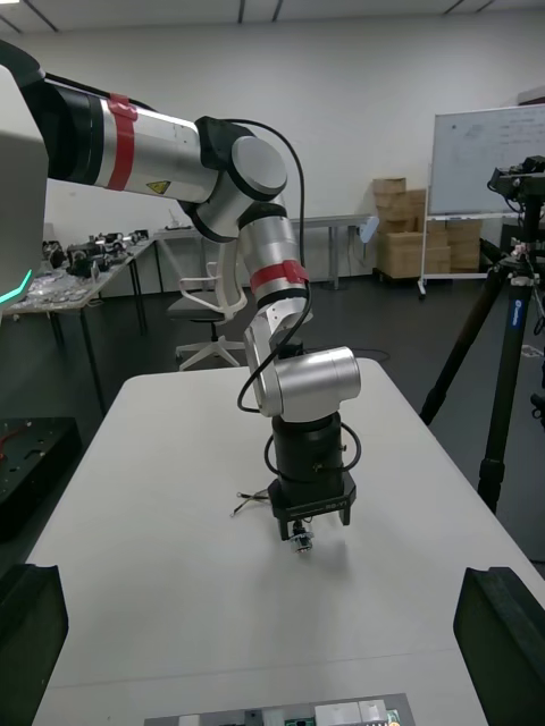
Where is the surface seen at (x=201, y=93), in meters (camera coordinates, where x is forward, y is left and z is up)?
(4.337, 0.633, 2.657)

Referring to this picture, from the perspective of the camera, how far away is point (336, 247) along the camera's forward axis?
5059 millimetres

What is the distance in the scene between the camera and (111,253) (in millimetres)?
3504

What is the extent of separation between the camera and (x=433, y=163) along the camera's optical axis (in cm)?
407.5

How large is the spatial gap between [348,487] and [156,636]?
30.3 centimetres

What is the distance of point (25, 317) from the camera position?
15.407 ft

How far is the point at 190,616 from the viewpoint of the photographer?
1.837 feet

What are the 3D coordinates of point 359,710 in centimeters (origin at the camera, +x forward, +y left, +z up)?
(30.8, -6.5, -24.2)

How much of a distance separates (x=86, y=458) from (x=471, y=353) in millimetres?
3067

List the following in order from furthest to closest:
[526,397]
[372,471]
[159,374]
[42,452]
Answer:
[526,397] → [42,452] → [159,374] → [372,471]

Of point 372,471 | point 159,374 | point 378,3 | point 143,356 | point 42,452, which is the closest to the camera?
point 372,471

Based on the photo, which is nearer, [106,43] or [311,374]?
[311,374]

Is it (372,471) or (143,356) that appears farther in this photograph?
(143,356)

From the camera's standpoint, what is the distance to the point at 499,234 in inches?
207.00

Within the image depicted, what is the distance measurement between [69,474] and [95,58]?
13.333 feet

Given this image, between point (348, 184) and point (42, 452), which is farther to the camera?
point (348, 184)

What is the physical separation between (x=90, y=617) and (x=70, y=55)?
16.715 ft

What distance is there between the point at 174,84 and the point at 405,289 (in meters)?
3.160

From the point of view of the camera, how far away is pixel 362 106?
14.580 ft

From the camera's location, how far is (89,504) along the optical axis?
77.9cm

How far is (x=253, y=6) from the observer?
387.7 cm

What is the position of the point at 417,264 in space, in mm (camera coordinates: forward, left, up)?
(4722, -1601, 1055)

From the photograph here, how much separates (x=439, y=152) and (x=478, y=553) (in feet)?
13.934
